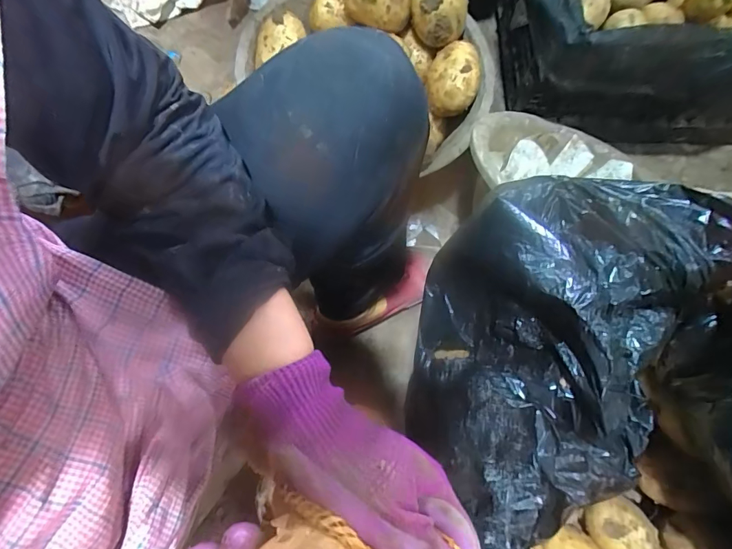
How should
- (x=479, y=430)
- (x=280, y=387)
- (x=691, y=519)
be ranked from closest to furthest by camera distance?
(x=280, y=387), (x=479, y=430), (x=691, y=519)

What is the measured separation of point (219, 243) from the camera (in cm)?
23.1

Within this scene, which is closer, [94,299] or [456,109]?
[94,299]

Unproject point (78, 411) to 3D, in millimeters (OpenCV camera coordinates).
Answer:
(-195, 93, 287)

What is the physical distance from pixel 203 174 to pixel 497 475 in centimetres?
25.1

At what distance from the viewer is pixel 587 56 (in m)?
0.530

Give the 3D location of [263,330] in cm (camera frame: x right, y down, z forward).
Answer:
(-5.4, 2.9, 22.2)

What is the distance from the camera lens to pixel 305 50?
27.1cm

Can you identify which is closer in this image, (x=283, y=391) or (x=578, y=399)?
(x=283, y=391)

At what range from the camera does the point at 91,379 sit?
11.82 inches

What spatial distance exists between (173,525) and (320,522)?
7.54 inches

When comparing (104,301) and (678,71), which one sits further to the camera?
(678,71)

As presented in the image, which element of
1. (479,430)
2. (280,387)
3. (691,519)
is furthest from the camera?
(691,519)

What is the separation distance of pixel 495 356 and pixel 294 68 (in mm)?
236

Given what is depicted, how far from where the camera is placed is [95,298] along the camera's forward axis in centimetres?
30.8

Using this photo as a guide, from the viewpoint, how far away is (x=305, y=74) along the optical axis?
0.262m

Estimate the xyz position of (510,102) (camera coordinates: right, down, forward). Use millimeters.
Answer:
(252, -301, 738)

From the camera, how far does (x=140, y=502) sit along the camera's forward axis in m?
0.302

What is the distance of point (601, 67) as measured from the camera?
543 mm

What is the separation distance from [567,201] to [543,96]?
41.6 centimetres

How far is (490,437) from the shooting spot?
0.275 m

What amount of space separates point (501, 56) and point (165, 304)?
76.9cm

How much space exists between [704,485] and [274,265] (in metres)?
0.525
